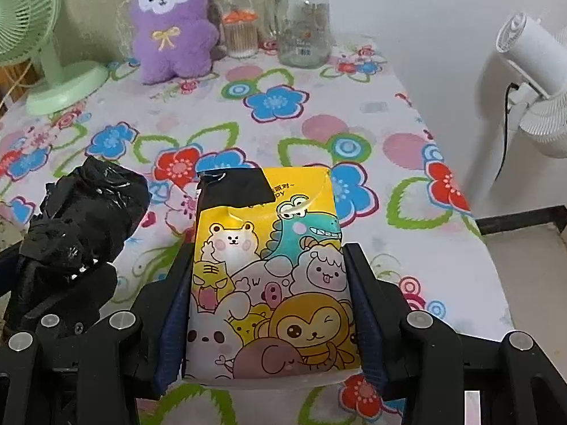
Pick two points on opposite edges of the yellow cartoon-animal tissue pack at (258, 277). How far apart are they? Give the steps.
True size: about 4.5 cm
Edge pixels: (192, 281), (346, 274)
Apparent size = sqrt((346 - 192)^2 + (281 - 274)^2) = 154 px
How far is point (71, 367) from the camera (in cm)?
6.2
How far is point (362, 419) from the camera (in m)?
0.168
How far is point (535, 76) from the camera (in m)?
0.486
